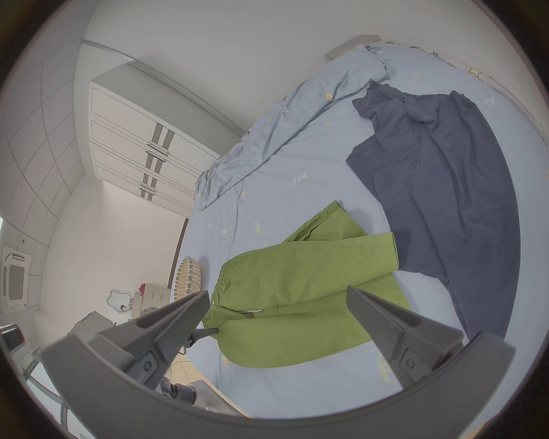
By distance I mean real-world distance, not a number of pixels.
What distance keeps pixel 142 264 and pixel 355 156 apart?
3706mm

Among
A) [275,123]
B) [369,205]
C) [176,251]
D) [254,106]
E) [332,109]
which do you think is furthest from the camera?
[176,251]

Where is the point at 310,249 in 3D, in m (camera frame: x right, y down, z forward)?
(0.070, 0.058, 0.279)

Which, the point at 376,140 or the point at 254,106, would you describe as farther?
the point at 254,106

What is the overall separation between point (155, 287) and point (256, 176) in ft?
10.357

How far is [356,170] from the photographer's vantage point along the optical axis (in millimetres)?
296

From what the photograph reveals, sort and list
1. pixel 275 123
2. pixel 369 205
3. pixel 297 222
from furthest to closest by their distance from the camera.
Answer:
pixel 275 123
pixel 297 222
pixel 369 205

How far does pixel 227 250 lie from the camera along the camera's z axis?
557mm

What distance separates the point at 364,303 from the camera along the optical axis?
67mm

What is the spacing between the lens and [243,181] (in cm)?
70.6

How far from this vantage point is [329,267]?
0.237 m

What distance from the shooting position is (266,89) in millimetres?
1117

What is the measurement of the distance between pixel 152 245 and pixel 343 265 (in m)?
3.619

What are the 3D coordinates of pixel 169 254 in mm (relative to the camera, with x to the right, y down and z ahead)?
(-2337, 778, 2862)

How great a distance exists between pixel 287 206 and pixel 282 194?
0.185 ft

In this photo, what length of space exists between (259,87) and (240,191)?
1.197 metres

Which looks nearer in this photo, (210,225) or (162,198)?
(210,225)

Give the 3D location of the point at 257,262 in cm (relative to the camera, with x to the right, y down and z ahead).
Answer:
(-4.5, 11.4, 38.5)

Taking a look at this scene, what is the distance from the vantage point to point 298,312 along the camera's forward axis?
0.263m

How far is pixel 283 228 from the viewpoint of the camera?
15.54 inches

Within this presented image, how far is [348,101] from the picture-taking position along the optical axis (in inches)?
15.70

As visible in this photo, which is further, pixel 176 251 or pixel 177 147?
pixel 176 251

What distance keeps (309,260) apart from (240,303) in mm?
211
